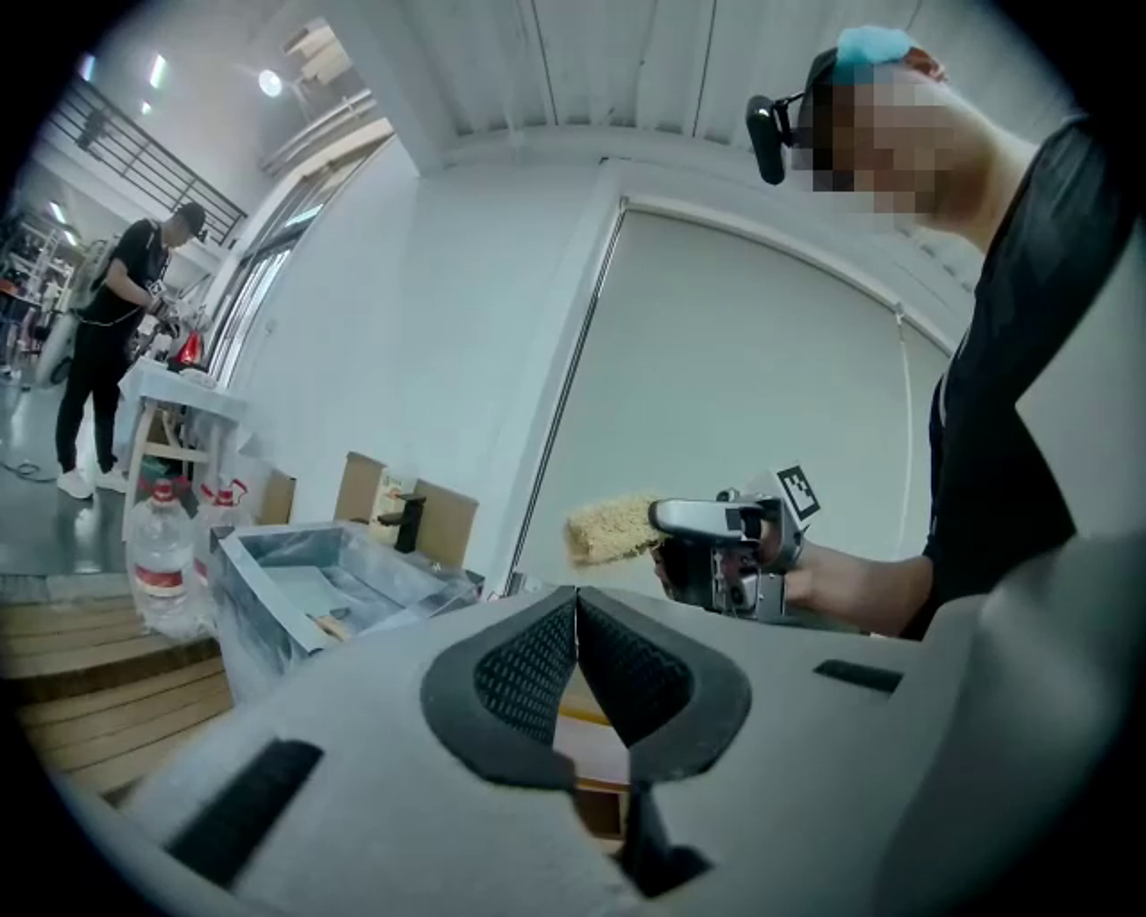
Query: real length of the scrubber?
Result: Approximately 70 mm
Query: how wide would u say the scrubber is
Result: Approximately 48 mm
